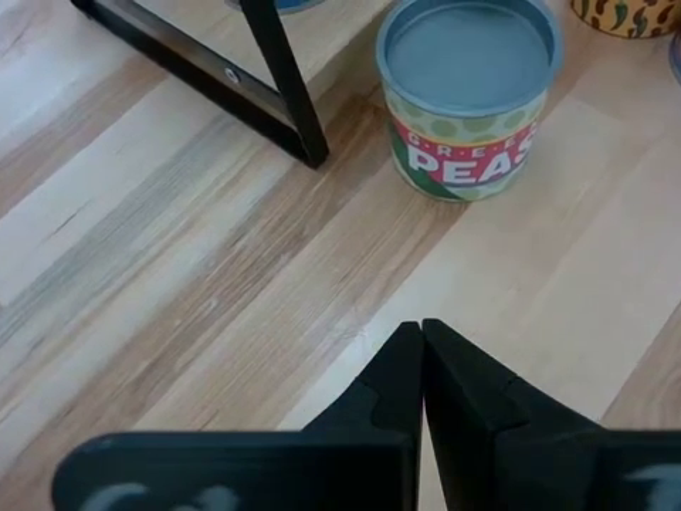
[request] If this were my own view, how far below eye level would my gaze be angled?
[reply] About 65 degrees.
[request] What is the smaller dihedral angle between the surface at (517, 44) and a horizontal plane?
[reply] About 13 degrees.
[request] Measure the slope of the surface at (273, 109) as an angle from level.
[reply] About 90 degrees.
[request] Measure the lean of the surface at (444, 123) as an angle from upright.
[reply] About 2 degrees.
